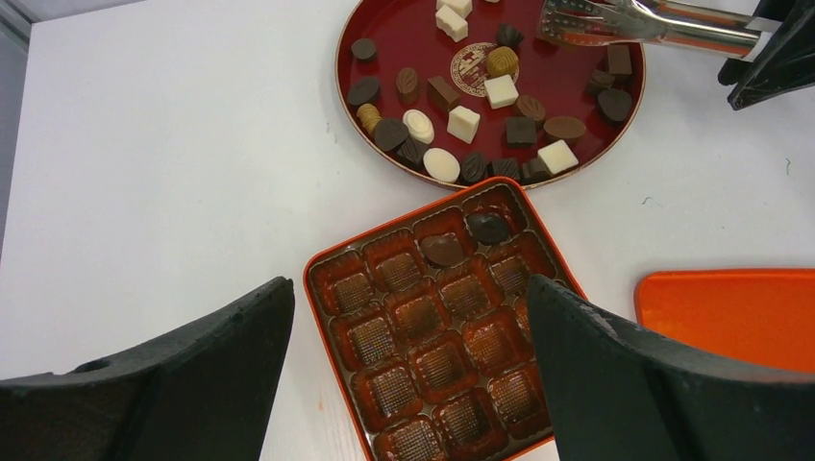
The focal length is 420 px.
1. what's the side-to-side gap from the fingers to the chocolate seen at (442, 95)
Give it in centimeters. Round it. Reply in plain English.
The left/right gap between the gripper fingers and the chocolate seen at (442, 95) measures 3 cm right.
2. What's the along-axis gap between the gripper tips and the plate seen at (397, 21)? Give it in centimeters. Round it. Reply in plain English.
The forward offset of the plate seen at (397, 21) from the gripper's fingertips along the approach axis is 39 cm.
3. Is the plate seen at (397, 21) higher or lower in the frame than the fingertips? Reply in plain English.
The plate seen at (397, 21) is higher in the frame.
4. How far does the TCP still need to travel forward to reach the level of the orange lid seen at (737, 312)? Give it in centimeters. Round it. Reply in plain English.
The orange lid seen at (737, 312) lies ahead of the gripper tips, along the gripper axis, by 8 cm.
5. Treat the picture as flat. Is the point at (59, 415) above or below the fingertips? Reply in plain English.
In the picture, the point at (59, 415) is below the fingertips.
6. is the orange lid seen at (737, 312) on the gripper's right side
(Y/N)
Y.
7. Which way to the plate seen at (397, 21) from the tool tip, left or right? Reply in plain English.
The lateral correction needed for the plate seen at (397, 21) is to the left.
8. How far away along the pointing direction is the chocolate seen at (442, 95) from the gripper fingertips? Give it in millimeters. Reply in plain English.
The approach depth from the fingertips to the chocolate seen at (442, 95) is about 270 mm.
